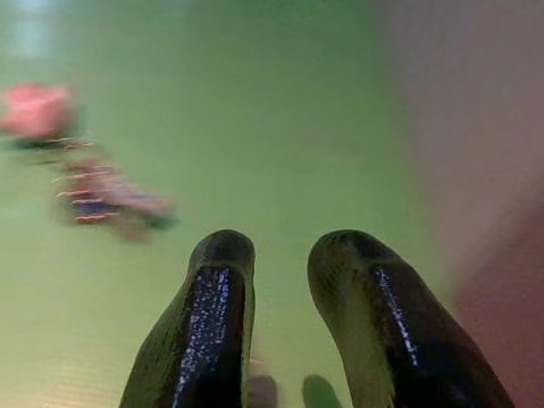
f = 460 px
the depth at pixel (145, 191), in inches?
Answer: It's about 10.2 inches away.
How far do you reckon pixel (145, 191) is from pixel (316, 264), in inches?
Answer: I get 7.0 inches.
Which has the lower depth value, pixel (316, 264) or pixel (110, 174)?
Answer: Pixel (316, 264) is in front.
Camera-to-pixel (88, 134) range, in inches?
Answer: It's about 11.1 inches away.
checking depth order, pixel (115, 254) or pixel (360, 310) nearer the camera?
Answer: That's pixel (360, 310).
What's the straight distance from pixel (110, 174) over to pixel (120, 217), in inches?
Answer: They're about 1.2 inches apart.
